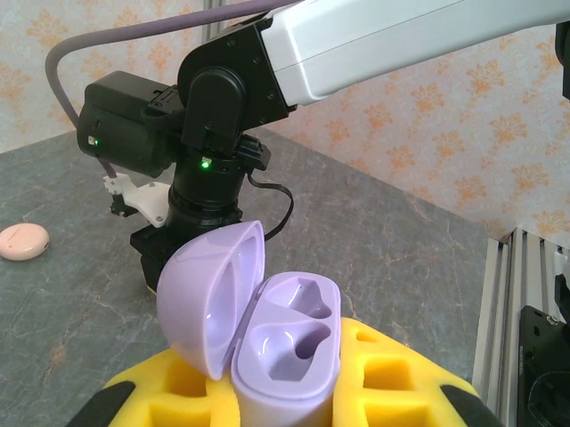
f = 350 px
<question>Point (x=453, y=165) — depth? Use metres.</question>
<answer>~0.657 m</answer>
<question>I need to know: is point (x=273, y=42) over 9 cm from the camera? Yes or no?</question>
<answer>yes</answer>
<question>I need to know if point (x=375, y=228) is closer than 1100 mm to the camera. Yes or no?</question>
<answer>yes</answer>
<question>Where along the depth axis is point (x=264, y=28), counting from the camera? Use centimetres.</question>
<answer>~20.0 cm</answer>
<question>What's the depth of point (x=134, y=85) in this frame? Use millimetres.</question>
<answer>~259 mm</answer>
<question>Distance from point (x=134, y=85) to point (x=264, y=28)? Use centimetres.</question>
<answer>~11.7 cm</answer>
